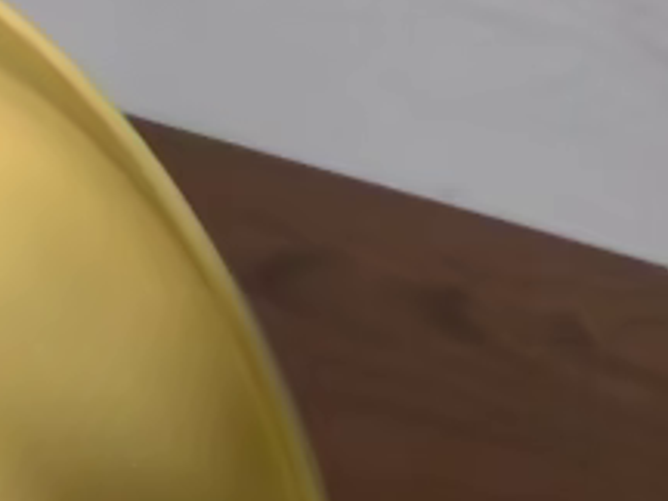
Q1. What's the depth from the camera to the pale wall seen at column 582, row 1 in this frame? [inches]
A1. 19.3 in or so.

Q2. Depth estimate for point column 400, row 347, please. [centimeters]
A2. The depth is 48.0 cm.

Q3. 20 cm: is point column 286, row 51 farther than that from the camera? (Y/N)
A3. Y.

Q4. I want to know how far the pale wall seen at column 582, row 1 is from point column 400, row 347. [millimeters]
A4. Around 188 mm, point to point.

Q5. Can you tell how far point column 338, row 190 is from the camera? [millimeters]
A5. It's roughly 548 mm from the lens.

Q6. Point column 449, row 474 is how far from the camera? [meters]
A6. The camera is 0.434 m from point column 449, row 474.

